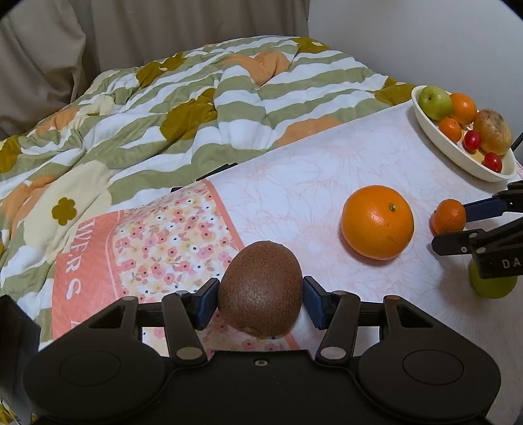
From the camera's view, the green fruit seen at column 434, row 101 is on which side of the kiwi: left or right? Format: JSON
Answer: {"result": "right"}
With two side-by-side cameras at this spot, which would have the bigger pixel offset between views: the green fruit seen at column 434, row 101 or the kiwi? Format: JSON
Answer: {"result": "the kiwi"}
Would the lens need a longer focus distance for the kiwi than for the green fruit seen at column 434, row 101? Format: JSON
Answer: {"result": "no"}
Gust hitting the green fruit seen at column 434, row 101 on its outward-facing side: would it move right or left in the photo? Format: JSON
Answer: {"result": "left"}
If the tangerine seen at column 376, row 217 and the kiwi traded places, would the kiwi then be on the left or right of the tangerine seen at column 376, row 217 in the photo? Format: JSON
Answer: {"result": "right"}
Which side of the photo, top or bottom, should a crop start from so that the kiwi disappears before the tangerine seen at column 376, row 217? Format: JSON
Answer: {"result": "bottom"}
